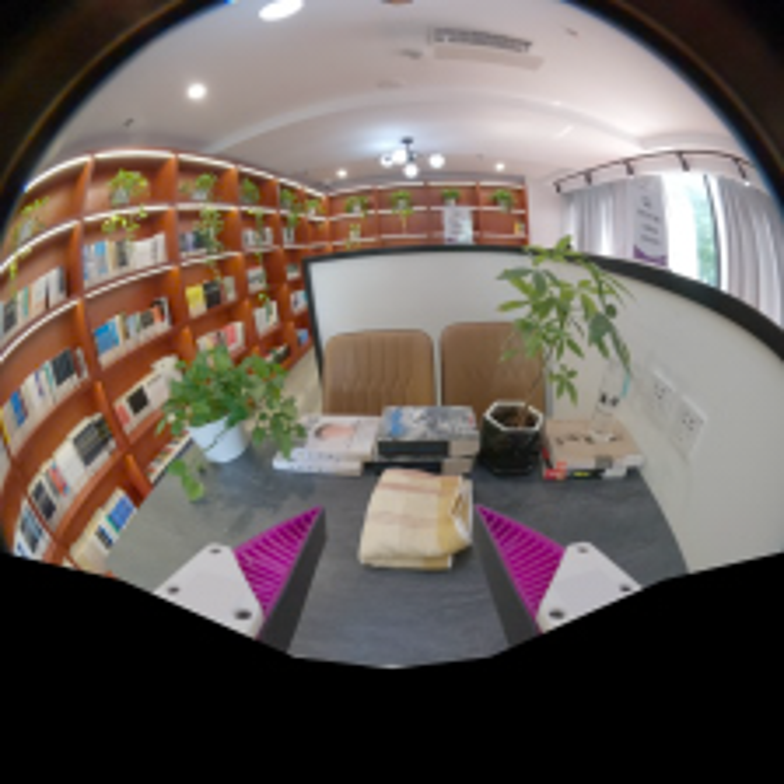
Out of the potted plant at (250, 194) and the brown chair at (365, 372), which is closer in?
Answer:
That's the brown chair.
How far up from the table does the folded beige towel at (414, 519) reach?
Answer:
Its top is 66 mm up.
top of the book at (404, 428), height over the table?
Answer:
Its top is 83 mm up.
